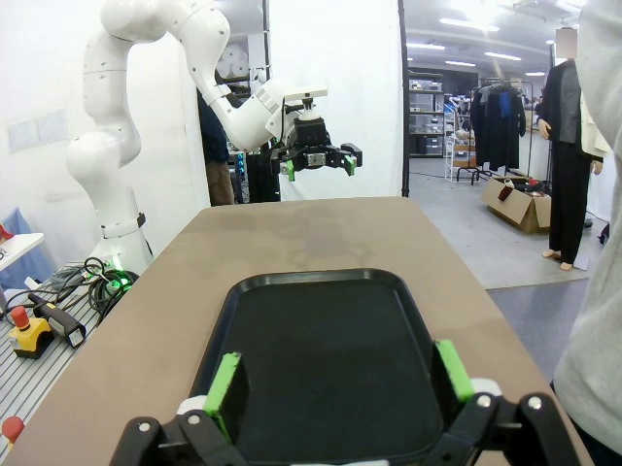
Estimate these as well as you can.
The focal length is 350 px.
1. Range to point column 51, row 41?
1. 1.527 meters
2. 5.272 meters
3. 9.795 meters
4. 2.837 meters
1
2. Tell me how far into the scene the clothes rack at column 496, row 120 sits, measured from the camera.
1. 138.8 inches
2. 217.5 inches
1
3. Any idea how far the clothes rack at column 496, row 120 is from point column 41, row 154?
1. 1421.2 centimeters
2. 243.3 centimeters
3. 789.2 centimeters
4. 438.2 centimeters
4
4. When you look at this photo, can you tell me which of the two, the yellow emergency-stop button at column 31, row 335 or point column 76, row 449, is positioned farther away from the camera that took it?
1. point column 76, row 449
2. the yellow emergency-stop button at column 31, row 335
2
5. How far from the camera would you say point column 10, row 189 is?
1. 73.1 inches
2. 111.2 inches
1
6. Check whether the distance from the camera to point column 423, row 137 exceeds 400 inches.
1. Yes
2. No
2
